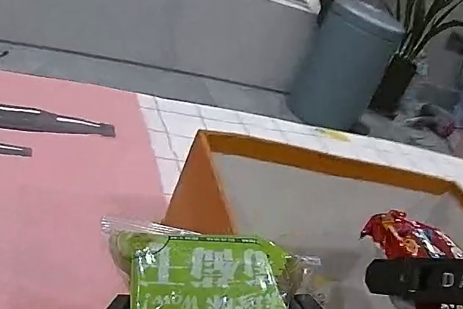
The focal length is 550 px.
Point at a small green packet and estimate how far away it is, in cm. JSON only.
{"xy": [207, 302], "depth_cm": 13.0}
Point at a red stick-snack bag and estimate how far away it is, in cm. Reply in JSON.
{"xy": [399, 235], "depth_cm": 28.6}
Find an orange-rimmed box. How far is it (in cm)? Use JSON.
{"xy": [300, 199], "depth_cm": 35.6}
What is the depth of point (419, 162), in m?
0.69
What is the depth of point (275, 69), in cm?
174.0
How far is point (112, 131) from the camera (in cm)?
49.5
